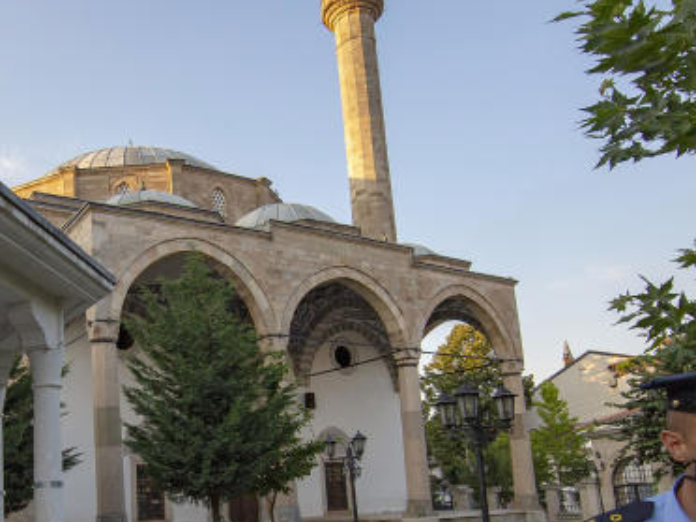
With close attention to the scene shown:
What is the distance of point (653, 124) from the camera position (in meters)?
3.29

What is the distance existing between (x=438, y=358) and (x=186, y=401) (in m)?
24.7

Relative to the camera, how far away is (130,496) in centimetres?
2107

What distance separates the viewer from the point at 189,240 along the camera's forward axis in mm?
20658

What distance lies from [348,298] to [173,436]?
1418 centimetres

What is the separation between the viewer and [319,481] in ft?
90.0

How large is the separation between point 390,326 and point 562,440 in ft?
61.4

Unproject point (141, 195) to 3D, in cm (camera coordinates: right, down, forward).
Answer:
(-716, -224, 2438)

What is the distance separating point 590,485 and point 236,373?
53.7ft

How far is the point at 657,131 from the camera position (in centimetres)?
330

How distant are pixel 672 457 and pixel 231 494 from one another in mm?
13926

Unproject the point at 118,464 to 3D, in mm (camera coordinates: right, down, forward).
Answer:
(-5914, 5233, 17386)

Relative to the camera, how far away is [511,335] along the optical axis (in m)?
28.8

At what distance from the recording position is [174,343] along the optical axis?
15.6m

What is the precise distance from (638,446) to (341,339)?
13.4 meters

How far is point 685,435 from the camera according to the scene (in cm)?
229

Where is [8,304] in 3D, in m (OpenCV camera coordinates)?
(-2.96, 0.34, 5.84)

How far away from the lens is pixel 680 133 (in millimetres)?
3227
